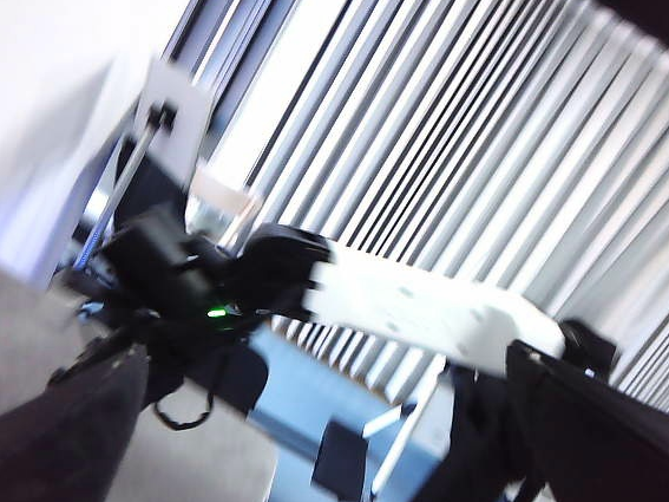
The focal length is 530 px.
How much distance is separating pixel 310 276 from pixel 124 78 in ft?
3.88

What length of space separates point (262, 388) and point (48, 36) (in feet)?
3.90

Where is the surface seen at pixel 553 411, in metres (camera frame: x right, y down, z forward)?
(0.045, 0.033, 0.111)

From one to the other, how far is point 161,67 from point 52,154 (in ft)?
1.11

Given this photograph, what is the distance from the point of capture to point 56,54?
42.23 inches

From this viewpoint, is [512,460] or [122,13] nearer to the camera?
[512,460]

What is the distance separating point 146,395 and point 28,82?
0.92 meters

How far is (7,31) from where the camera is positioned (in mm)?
925

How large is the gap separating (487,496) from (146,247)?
0.36 meters

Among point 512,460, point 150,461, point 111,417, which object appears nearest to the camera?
point 111,417

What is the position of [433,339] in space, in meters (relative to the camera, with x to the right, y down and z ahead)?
(0.078, 0.069, 0.420)

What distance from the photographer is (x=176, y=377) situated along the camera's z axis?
38.9 cm

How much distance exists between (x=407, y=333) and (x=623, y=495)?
1.060 ft

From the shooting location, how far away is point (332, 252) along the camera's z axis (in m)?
0.39

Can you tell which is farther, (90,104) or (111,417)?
(90,104)

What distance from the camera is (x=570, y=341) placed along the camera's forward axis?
43.6cm

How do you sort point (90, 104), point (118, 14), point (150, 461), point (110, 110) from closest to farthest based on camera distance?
point (150, 461), point (118, 14), point (90, 104), point (110, 110)

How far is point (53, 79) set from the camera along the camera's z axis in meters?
1.11

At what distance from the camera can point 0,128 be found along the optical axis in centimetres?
105.3

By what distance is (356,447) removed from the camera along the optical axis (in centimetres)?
185.6

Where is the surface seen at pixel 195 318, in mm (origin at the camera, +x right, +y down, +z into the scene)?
(-100, 48, 384)

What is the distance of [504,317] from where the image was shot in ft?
1.39
